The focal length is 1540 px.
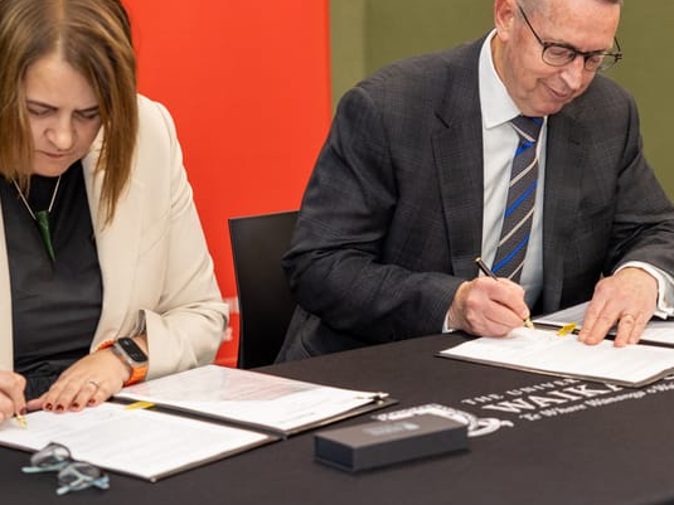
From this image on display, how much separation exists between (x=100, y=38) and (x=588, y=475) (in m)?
0.98

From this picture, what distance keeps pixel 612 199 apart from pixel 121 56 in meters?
1.12

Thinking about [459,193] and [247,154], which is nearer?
[459,193]

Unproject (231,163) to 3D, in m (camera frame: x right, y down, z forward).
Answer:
(-0.30, -0.26, 4.42)

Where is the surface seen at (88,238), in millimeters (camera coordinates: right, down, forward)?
(-410, -23, 2540)

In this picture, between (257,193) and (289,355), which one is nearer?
(289,355)

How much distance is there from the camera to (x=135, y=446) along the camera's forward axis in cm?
191

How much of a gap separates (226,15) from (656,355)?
7.42 ft

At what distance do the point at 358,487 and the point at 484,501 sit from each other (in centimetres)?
15

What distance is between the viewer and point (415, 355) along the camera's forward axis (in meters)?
2.42

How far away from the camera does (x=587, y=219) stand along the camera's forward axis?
2963 mm

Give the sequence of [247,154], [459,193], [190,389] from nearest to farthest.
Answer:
[190,389]
[459,193]
[247,154]

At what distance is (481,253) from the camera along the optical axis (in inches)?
115

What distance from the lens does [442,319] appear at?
8.67 ft

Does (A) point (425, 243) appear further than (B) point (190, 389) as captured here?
Yes

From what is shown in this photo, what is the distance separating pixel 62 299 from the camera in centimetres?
249

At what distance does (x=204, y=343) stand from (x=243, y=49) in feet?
6.59

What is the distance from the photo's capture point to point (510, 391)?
7.23ft

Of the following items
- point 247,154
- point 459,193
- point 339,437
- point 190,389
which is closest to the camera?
point 339,437

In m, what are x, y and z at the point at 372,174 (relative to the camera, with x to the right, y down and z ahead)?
(0.07, -0.15, 2.90)

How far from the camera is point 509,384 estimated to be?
7.35 ft

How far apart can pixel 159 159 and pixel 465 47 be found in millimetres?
725

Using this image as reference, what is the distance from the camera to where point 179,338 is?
2.46 metres
